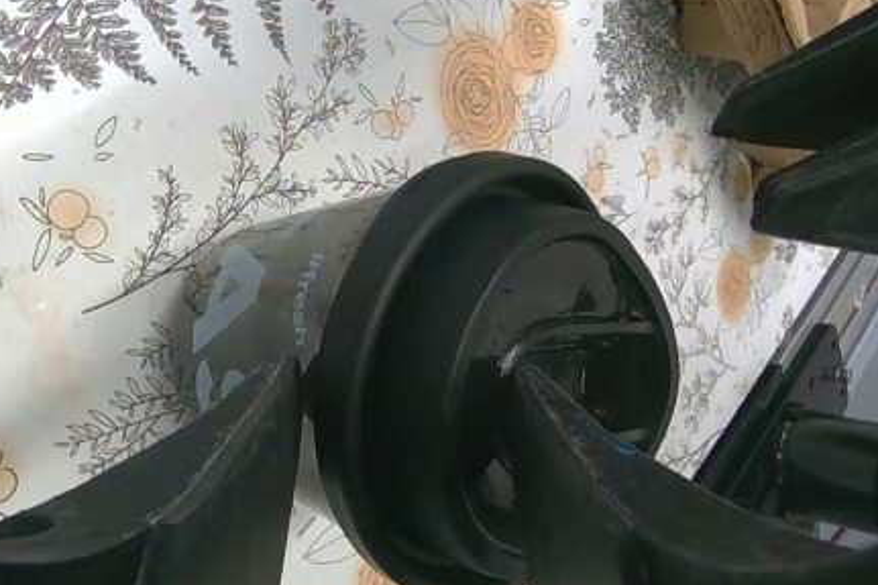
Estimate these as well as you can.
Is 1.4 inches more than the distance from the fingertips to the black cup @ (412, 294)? Yes.
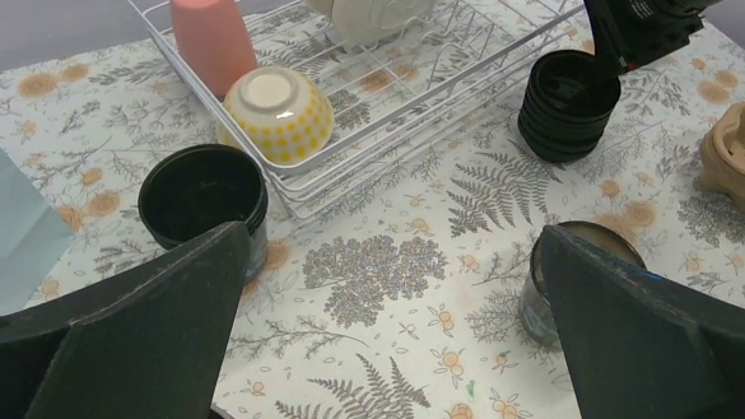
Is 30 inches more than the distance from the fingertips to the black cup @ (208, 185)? Yes.
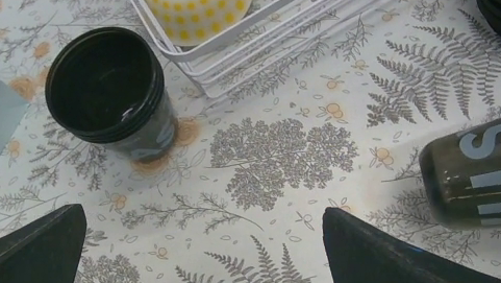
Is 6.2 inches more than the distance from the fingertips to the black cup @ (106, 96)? No.
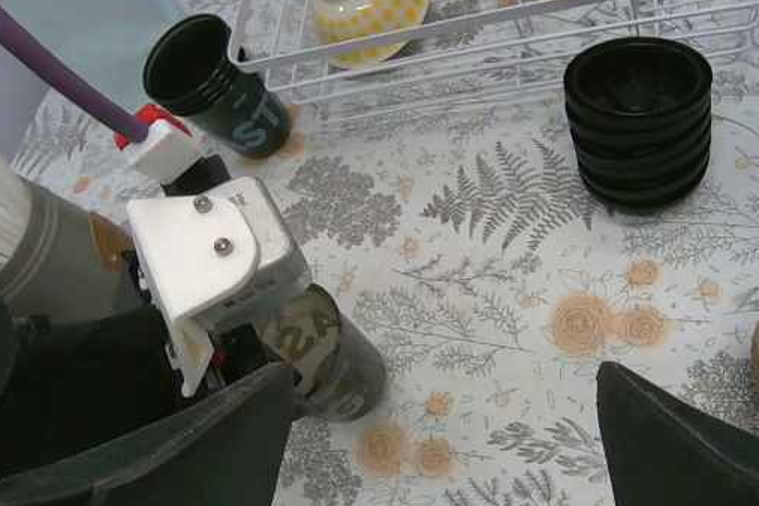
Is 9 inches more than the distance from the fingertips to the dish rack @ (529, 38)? No.
